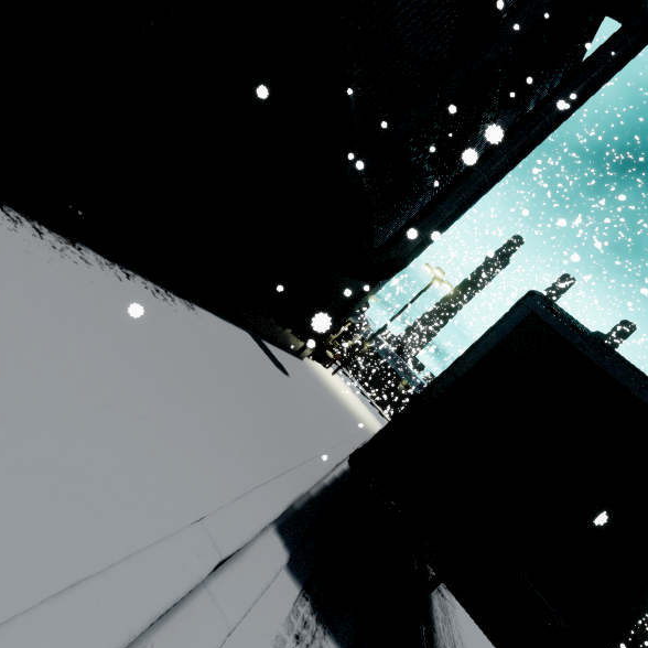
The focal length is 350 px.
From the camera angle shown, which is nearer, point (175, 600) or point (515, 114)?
point (175, 600)

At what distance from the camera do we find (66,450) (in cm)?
224

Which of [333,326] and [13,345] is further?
[333,326]

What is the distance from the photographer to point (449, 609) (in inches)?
278

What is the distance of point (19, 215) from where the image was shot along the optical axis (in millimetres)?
4152

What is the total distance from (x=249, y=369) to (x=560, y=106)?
26.5 feet

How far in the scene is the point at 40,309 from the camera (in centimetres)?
312

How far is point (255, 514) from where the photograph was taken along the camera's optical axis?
11.0 feet

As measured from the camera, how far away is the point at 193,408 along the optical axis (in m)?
4.04

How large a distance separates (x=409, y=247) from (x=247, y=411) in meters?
6.86

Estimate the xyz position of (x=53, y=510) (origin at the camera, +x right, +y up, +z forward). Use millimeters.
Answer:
(-1427, -988, 1891)

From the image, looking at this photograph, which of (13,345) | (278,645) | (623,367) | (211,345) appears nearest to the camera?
(13,345)

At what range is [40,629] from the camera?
4.78 ft

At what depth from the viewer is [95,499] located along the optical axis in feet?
7.09

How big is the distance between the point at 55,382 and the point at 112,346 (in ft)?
3.53

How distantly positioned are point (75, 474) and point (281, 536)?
2.45 meters

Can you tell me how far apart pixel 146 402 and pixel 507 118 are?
49.1 feet

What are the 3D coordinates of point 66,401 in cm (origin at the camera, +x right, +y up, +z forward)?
(-183, -56, 256)

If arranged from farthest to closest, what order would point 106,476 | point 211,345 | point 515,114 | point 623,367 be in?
1. point 515,114
2. point 211,345
3. point 623,367
4. point 106,476

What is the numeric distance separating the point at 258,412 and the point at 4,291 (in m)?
3.62

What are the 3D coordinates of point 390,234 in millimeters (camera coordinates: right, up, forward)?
(2456, 3282, 12899)

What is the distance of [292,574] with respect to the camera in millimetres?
3681

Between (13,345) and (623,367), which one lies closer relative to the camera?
(13,345)
